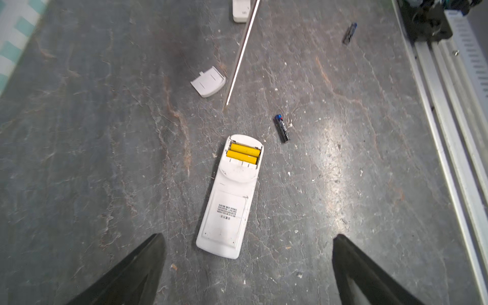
Grasp planning: width of the white remote control? 55 millimetres.
The small white cover width? 50 millimetres.
How far from the small white cover at x=208, y=82 is the white remote control at x=229, y=195? 180 millimetres.
Is the small white cover nearer the camera than the white remote control, or is it the reverse? The white remote control.
